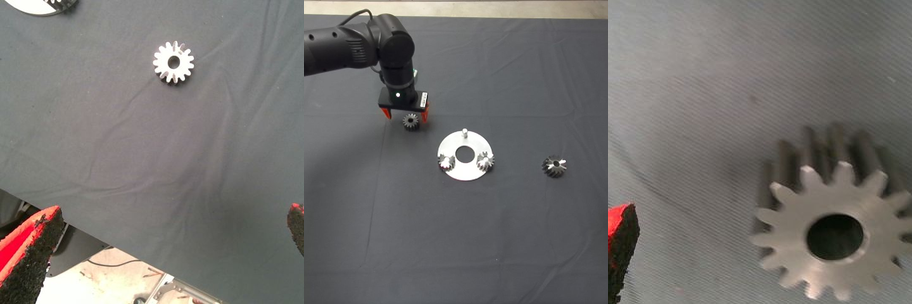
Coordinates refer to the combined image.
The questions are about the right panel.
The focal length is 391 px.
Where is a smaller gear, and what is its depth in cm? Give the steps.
Pixel: (835, 229)
Opposite edges: (824, 291), (856, 134)
Size in the image = sqrt((856 - 824)**2 + (291 - 134)**2) = 160 px
Physical size ~ 4.5 cm
Depth = focal length * physical size / size in the image = 391 * 4.5 / 160 = 11.0 cm
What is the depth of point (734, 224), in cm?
13.0
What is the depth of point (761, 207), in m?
0.10
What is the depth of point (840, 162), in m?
0.09
